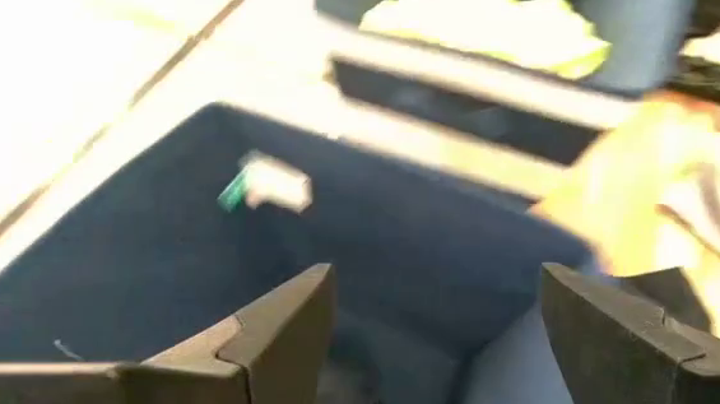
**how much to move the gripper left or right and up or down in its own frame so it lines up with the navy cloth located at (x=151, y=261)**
Left: 0.178 meters, then down: 0.068 meters.

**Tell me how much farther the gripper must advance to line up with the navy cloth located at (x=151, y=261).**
0.148 meters.

